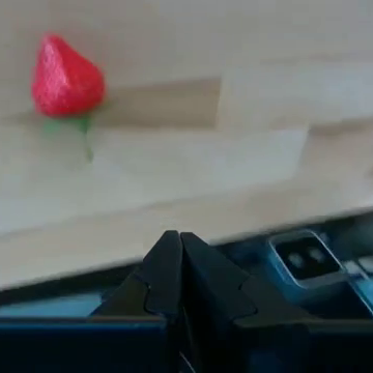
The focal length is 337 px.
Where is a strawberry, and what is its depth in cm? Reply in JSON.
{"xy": [65, 77], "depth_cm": 14.3}
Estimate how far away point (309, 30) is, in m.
0.182
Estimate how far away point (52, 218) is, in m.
0.216
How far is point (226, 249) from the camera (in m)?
0.279
